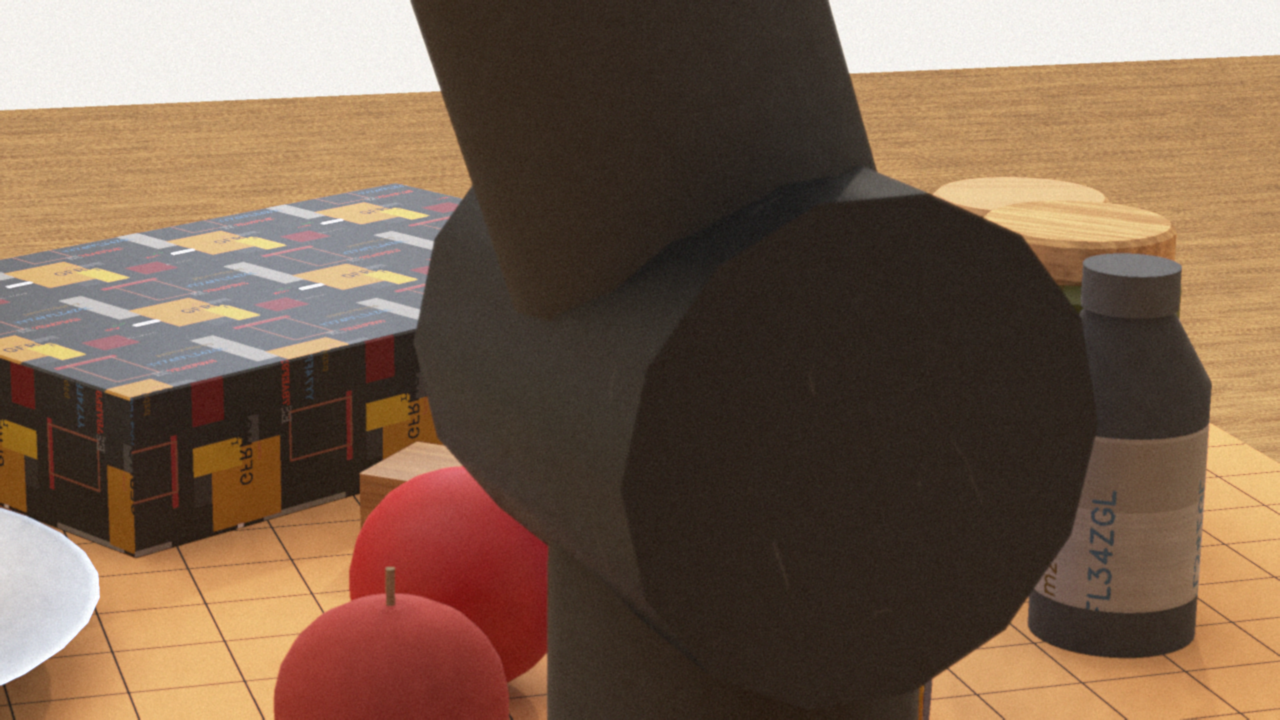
**Distance from the spot at x=538, y=594 to the bottle seen at x=1134, y=474? Give it in centimetres. Return JSON.**
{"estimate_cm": 18.8}

**depth of the bottle seen at x=1134, y=474
Give it in centimetres. Return JSON.**
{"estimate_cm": 90.7}

**Checking: how far is the box seen at x=214, y=367 from my camera right now? Give it in centimetres. Return JSON.**
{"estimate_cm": 102.0}

**I'm checking: the spot at x=538, y=594 further than 40 cm from the camera? Return JSON.**
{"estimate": true}

**Please tell me the depth of the spot at x=1130, y=252 as seen from the camera. Give it in centimetres. Return JSON.**
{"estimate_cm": 96.8}

**What's the distance from my viewpoint to the spot at x=1067, y=635? Give it in centimetres. Return JSON.**
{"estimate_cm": 92.7}

**Could you check which is nearer to the camera, the spot at x=700, y=266 or the spot at x=162, y=440? Return JSON.**
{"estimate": "spot at x=700, y=266"}

